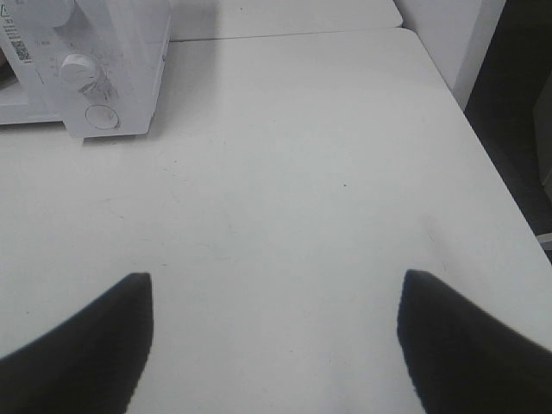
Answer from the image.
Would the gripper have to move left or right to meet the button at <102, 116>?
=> left
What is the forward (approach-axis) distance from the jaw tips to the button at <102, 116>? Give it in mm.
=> 399 mm
